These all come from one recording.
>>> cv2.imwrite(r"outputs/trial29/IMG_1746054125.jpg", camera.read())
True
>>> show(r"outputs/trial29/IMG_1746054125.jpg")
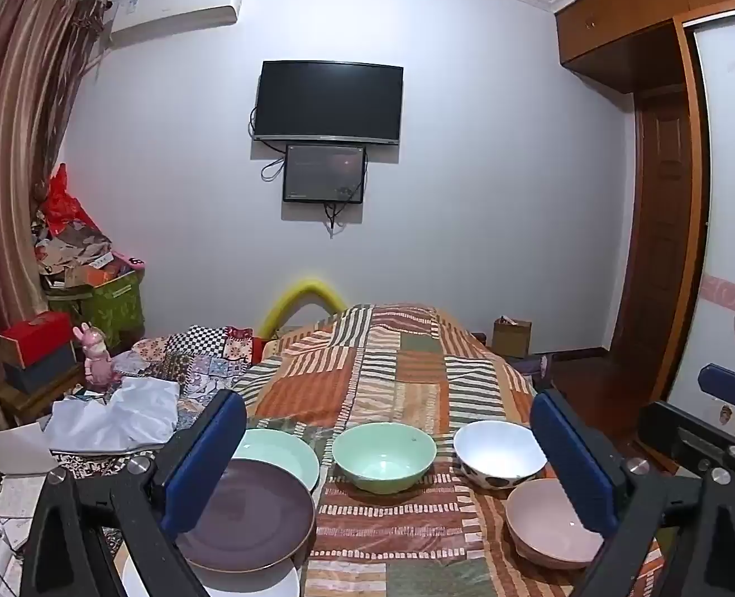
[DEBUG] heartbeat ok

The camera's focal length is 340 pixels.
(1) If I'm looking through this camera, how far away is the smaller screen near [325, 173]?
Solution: 1.57 m
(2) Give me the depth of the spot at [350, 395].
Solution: 0.67 m
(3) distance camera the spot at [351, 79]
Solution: 1.46 m
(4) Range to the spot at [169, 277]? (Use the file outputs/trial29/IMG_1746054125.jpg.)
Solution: 1.68 m
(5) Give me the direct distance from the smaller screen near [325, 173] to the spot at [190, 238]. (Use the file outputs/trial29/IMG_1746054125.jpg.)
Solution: 0.80 m
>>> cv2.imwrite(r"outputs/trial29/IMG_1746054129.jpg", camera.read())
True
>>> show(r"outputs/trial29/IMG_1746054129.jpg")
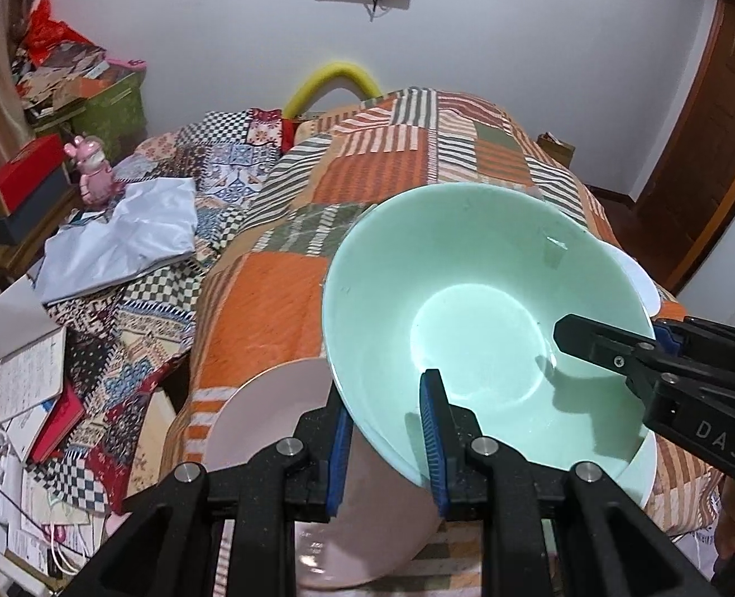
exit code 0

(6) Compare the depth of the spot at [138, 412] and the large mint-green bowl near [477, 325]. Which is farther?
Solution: the spot at [138, 412]
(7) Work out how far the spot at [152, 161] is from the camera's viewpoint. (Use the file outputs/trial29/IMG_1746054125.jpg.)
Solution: 1.50 m
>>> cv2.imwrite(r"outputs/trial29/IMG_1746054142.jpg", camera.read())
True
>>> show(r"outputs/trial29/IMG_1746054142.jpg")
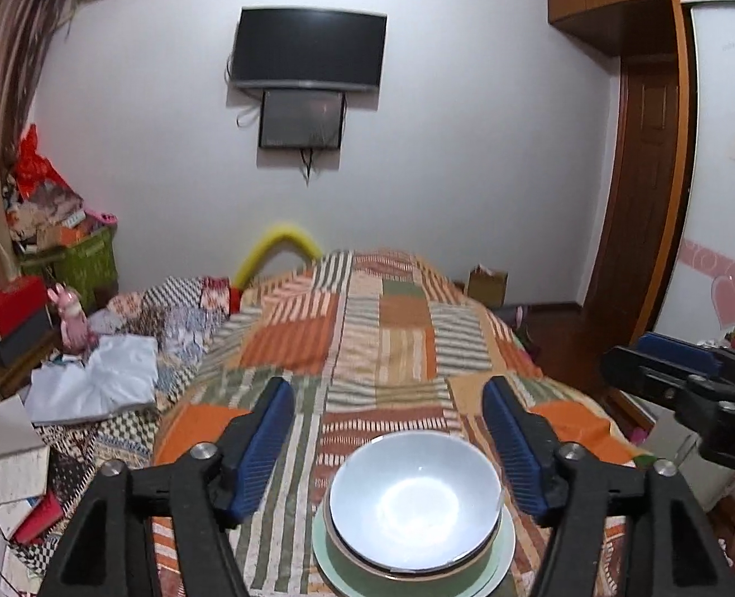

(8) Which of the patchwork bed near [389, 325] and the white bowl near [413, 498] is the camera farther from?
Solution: the patchwork bed
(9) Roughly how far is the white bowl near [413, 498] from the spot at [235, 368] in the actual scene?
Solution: 0.41 m
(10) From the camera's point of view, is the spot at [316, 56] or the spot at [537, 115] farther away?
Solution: the spot at [537, 115]
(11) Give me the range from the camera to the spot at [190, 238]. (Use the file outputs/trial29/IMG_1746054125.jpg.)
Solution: 1.64 m
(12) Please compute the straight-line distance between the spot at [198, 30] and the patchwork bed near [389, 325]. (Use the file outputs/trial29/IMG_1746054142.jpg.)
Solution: 1.73 m
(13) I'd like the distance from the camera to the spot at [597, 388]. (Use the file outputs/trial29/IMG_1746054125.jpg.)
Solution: 1.74 m
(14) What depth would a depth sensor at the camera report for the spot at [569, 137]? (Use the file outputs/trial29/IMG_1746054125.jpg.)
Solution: 1.71 m
